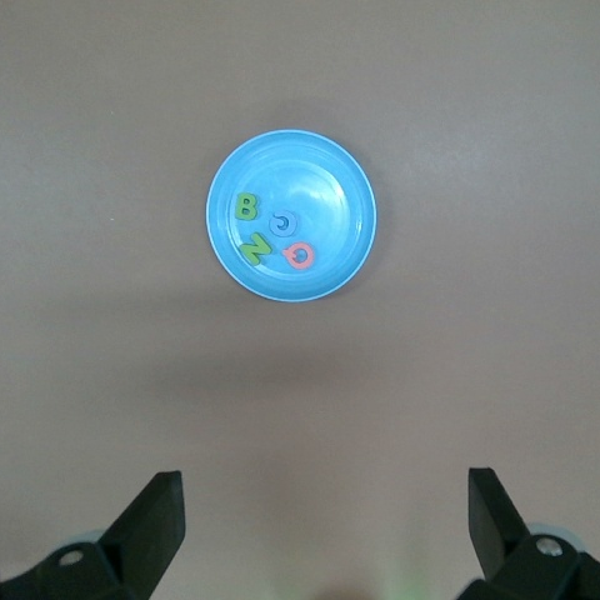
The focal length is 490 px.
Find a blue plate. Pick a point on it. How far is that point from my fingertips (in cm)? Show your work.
Where the fingertips would meet: at (326, 478), depth ≈ 16.4 cm
Blue plate: at (293, 211), depth ≈ 58.2 cm
Forward = object depth - fingertip depth = 58.2 - 16.4 = 41.8 cm
Right of the fingertips ≈ -6.7 cm
Down from the fingertips ≈ -16.8 cm
Straight-line distance = √(forward² + right² + down²) = √(41.8² + (-6.7)² + (-16.8)²) = 45.5 cm
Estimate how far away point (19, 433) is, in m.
0.638
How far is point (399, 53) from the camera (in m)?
0.552
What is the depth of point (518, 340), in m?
0.605
